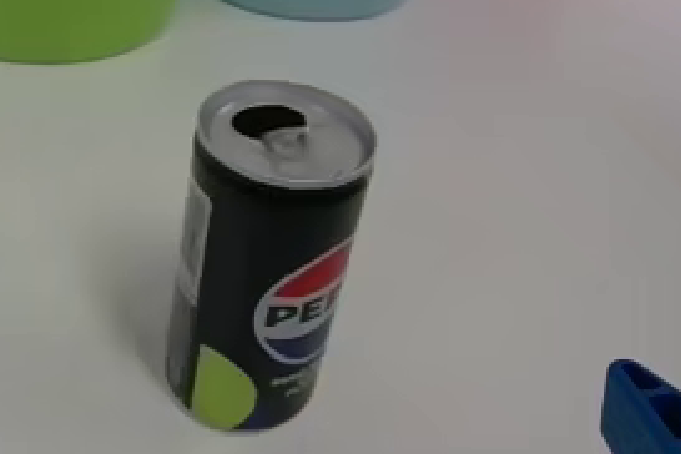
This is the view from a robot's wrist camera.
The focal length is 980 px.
Judging by the image, how wide do you think the aluminum can is (inches)? Number only. 2.0
Please, the length of the aluminum can (inches)? Number only. 4.4
At what distance from the camera does the aluminum can appear (inches)? Number only. 10.7
